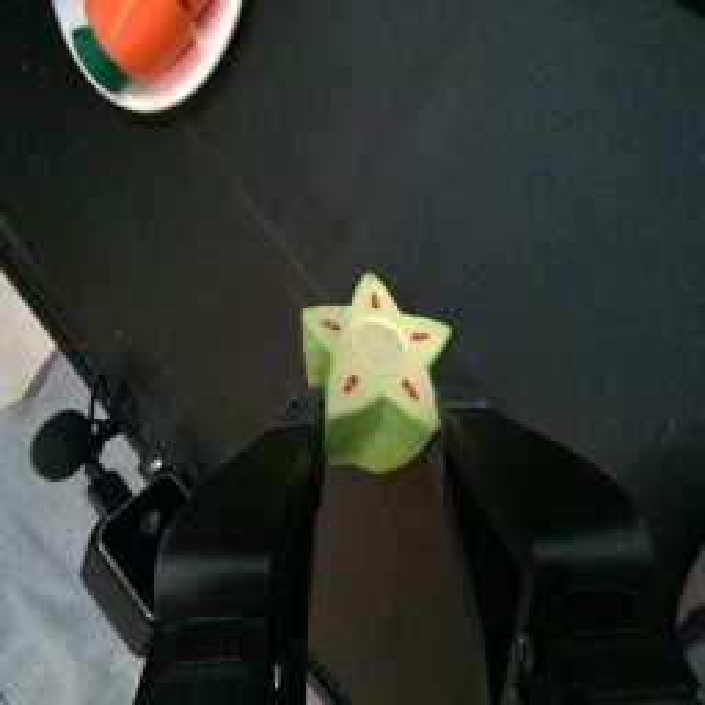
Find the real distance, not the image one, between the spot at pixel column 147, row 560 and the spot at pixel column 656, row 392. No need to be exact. 22 cm
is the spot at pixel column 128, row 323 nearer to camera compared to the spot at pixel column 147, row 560 no
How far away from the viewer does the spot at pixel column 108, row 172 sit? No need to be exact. About 22 cm.
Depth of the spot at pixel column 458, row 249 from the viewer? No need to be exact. Somewhere near 17 cm.
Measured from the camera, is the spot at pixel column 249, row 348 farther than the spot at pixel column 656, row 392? yes
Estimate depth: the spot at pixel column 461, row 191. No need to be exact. 17 cm from the camera.
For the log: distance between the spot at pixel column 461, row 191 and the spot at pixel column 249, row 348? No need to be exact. They're about 11 cm apart.
